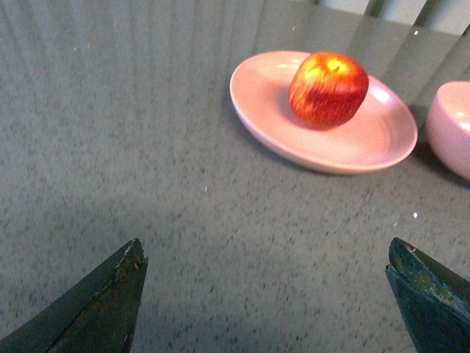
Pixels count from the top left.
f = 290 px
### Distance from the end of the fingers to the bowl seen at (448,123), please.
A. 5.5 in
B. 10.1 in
B. 10.1 in

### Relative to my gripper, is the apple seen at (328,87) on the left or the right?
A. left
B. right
B. right

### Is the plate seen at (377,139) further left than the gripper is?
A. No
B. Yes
A. No

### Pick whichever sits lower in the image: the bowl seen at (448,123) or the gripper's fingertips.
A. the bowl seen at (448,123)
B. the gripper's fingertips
B. the gripper's fingertips

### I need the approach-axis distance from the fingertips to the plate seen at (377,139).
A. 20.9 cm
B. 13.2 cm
A. 20.9 cm

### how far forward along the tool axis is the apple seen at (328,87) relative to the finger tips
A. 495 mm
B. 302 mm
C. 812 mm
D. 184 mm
D. 184 mm

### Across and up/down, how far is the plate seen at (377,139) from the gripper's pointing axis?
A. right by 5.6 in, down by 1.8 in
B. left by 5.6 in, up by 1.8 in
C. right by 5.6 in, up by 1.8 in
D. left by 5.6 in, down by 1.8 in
A. right by 5.6 in, down by 1.8 in

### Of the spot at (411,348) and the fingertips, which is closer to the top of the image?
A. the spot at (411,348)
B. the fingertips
B. the fingertips

